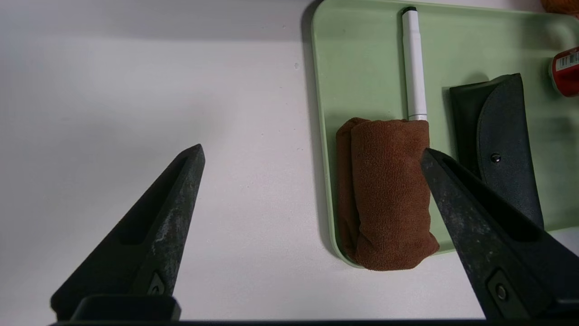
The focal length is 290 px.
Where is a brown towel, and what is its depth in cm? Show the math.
Location: (389, 241)
Edges: (378, 121), (391, 270)
Apparent size = sqrt((391 - 378)**2 + (270 - 121)**2) = 150 px
True size ~ 12.4 cm
Distance from the camera = focal length * true size / apparent size = 290 * 12.4 / 150 = 24.0 cm
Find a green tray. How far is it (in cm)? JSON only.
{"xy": [483, 43], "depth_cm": 34.6}
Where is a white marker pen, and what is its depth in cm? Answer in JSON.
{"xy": [410, 30], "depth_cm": 30.4}
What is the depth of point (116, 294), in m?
0.06
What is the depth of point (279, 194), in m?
0.27
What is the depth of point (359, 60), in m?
0.30
